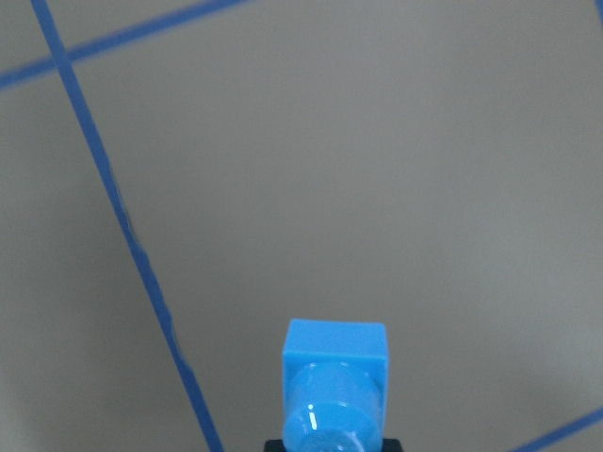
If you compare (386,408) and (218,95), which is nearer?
(218,95)

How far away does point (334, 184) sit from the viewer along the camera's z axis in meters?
0.33

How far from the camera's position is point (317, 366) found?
0.14 metres

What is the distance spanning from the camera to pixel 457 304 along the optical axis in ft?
1.12

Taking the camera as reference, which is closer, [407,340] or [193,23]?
[193,23]

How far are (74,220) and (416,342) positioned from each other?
10.58 inches

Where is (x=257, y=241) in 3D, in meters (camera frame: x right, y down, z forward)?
(-0.033, 0.010, 0.324)

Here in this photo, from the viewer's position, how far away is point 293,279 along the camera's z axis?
328 millimetres

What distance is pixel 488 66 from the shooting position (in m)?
0.34

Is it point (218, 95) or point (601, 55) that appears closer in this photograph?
point (218, 95)

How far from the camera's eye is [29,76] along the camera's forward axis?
304 mm

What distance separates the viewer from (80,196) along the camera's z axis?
0.31m

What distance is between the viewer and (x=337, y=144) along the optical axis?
1.076 feet

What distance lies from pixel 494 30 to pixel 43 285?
1.260 feet

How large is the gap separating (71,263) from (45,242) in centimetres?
2.3

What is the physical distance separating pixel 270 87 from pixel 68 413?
10.98 inches

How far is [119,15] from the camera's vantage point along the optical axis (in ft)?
1.01

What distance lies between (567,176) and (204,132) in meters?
0.28

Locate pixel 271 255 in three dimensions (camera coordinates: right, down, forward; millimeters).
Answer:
(-22, 20, 326)

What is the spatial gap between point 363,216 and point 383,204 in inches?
0.71

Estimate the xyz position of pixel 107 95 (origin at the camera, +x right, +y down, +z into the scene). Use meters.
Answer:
(-0.137, -0.094, 0.310)
